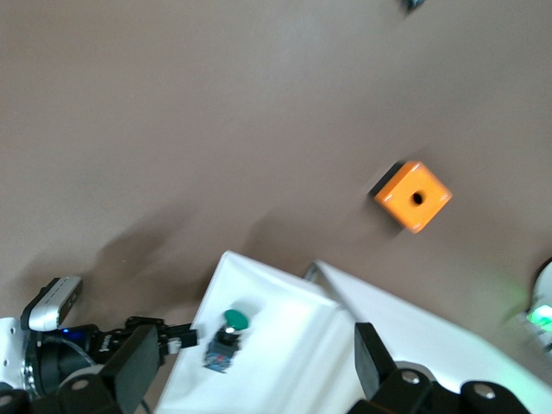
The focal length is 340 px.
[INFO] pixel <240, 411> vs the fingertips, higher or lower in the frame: lower
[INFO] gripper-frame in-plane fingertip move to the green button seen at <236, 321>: left by 1.7 in; down by 4.9 in
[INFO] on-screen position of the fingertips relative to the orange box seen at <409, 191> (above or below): below
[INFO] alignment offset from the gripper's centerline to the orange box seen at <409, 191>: right by 8.0 in; up by 1.8 in
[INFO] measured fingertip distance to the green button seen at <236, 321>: 12.0 in
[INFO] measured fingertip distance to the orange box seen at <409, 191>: 15.2 in
